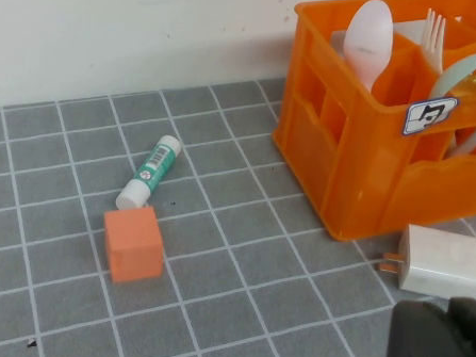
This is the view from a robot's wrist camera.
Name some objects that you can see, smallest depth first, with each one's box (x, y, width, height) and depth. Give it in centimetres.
- orange cube: [104, 207, 60, 75], 44.0 cm
- white plastic fork: [421, 9, 24, 66], 45.9 cm
- white plastic spoon: [343, 0, 50, 91], 47.4 cm
- glue stick: [116, 135, 65, 75], 50.5 cm

